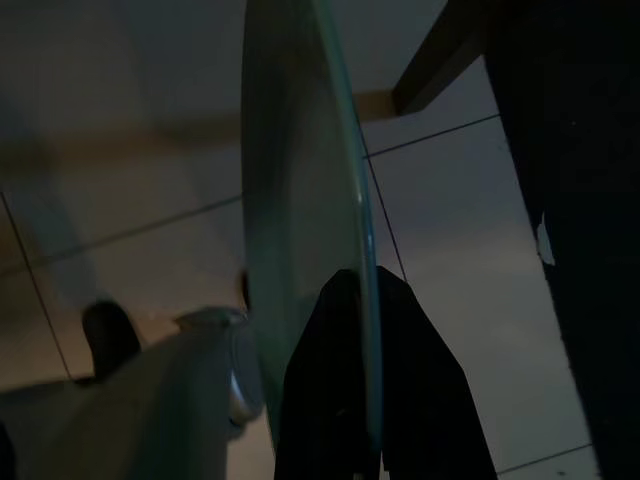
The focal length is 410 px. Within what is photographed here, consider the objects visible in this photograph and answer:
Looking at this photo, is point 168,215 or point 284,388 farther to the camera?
point 168,215

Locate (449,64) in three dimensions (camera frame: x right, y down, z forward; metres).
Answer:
(0.146, -0.189, 0.450)

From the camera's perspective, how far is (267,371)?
207mm

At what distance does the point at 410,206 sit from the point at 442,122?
0.152 metres

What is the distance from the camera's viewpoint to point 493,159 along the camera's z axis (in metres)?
0.694

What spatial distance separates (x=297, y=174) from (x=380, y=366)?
0.302 feet

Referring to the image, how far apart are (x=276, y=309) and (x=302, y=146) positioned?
93 mm

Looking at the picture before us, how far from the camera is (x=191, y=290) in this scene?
0.678m

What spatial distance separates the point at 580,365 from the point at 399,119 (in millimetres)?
535

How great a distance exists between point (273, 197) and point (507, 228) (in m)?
0.625

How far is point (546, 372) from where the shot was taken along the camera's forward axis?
2.352ft

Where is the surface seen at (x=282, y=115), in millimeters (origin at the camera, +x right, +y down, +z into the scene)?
(-13, -43, 148)

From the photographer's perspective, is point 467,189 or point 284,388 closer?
point 284,388

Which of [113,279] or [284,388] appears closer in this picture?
[284,388]

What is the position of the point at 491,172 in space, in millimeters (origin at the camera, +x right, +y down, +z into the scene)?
(298, -106, 695)

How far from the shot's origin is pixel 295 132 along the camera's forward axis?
0.140 m

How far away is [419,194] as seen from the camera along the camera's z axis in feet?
2.268

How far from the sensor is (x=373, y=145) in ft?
2.244

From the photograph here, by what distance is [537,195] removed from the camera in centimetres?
69.5

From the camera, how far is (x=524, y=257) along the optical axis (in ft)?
2.314

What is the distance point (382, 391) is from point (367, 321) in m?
0.012
